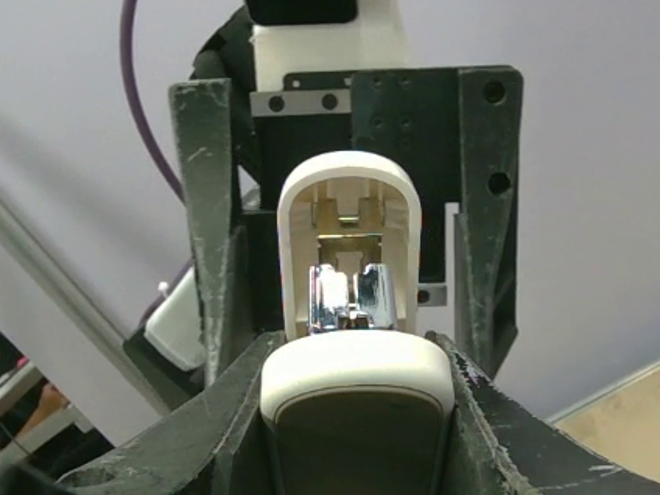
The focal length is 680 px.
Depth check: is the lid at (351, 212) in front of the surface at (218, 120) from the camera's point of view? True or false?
true

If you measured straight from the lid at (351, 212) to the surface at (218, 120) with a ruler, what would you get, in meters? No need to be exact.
roughly 0.11 meters

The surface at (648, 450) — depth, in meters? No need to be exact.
Estimated at 0.74 meters.

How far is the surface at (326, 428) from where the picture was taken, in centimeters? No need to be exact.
Close to 9 centimeters.

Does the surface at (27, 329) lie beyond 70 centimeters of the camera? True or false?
true

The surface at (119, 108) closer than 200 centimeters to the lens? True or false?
true

